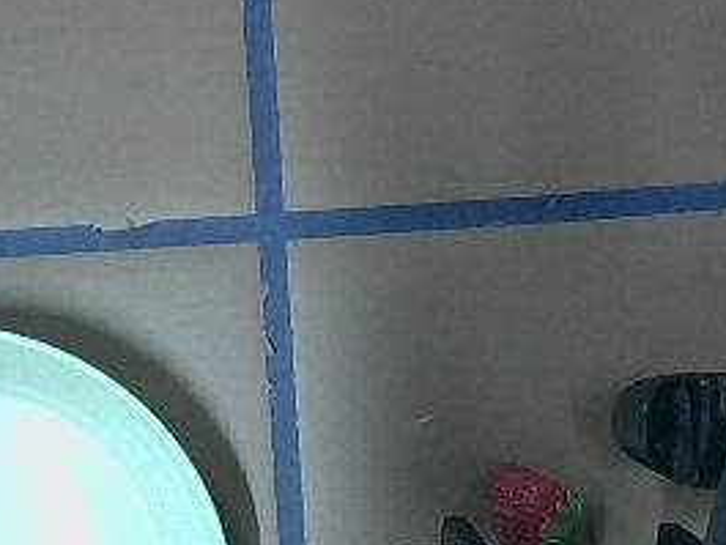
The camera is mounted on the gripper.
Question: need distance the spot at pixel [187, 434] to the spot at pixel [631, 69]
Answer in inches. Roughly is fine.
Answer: 8 in.

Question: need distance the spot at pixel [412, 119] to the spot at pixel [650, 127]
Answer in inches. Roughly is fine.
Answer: 3 in.

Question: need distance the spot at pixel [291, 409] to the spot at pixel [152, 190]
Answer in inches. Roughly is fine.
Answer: 4 in.

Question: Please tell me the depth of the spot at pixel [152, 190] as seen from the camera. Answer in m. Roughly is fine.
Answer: 0.45 m.

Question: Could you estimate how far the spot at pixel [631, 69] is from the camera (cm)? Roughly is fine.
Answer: 45 cm.

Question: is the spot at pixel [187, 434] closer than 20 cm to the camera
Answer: No.

